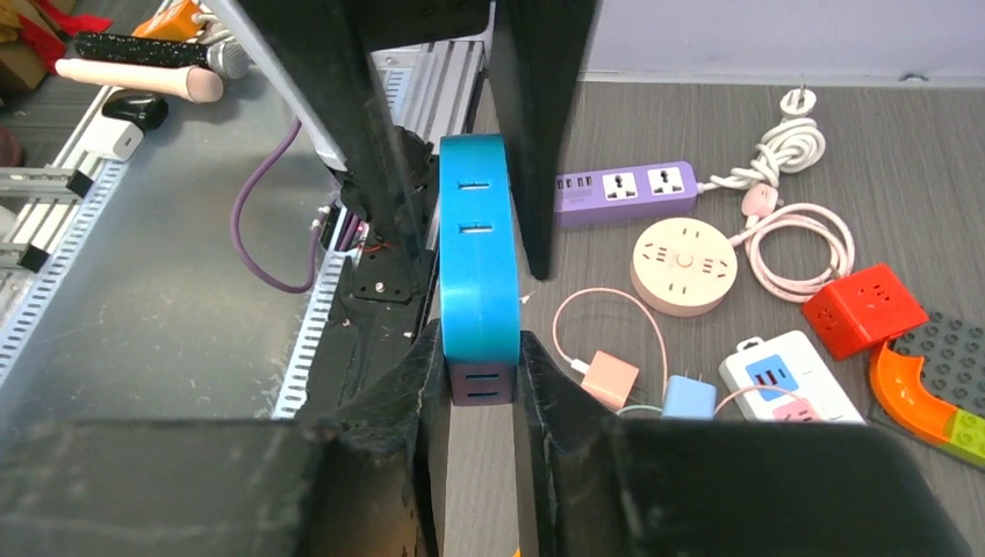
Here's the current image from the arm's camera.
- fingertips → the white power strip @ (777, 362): 395 mm
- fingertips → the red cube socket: 424 mm
